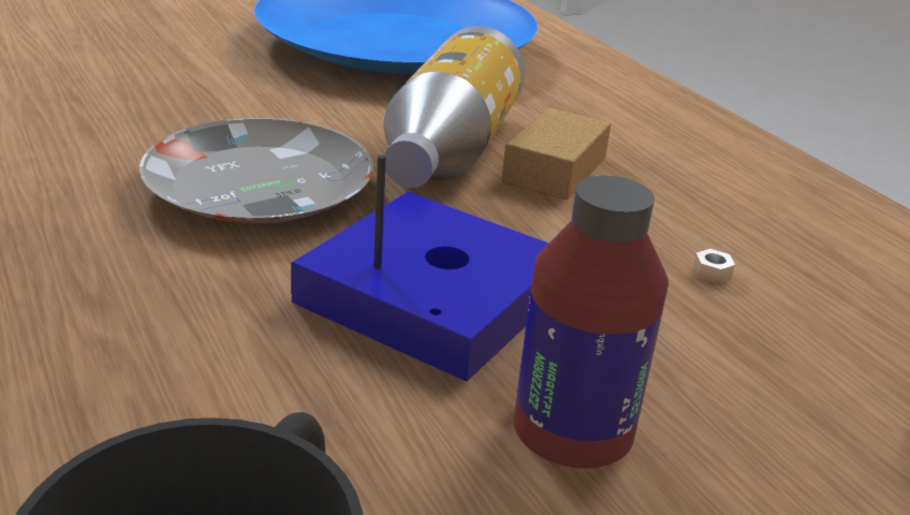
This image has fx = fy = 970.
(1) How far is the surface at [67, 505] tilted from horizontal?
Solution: around 90°
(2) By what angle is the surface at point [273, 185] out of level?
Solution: around 0°
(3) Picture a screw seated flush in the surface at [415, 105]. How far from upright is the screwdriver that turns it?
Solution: around 36°
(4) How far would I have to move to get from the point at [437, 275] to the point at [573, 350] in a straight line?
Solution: around 12.2 cm
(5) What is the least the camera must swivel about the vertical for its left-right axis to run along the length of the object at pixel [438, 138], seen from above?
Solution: around 74°
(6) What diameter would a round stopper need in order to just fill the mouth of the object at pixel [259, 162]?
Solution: around 13.6 cm
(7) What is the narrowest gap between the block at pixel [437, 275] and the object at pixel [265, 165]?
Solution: around 2.9 cm
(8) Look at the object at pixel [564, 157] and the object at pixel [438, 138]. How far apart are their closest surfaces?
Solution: around 1.1 cm
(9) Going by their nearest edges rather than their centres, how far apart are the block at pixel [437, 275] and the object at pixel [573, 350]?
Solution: around 2.7 cm
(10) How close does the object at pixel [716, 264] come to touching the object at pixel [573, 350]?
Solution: around 13.0 cm
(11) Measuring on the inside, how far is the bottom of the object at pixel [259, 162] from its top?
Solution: around 1.3 cm
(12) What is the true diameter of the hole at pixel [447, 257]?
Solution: around 2.3 cm
